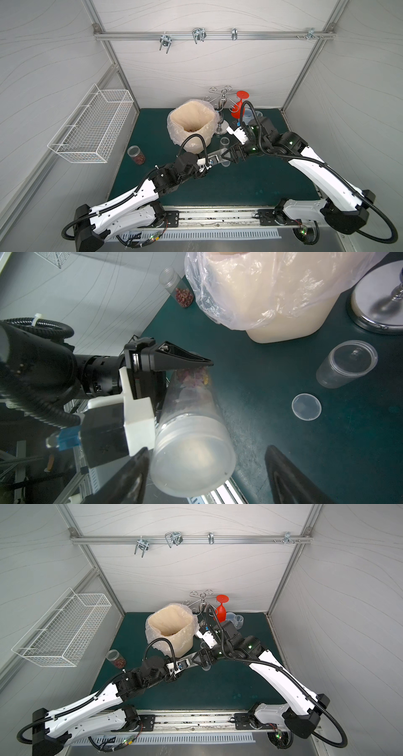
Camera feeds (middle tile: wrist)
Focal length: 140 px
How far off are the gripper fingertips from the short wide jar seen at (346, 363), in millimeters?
about 276 millimeters
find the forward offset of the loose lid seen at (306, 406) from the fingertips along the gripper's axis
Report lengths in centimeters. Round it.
about 20 centimeters
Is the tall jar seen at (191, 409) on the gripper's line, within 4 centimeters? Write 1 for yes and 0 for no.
1
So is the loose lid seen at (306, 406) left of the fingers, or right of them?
right
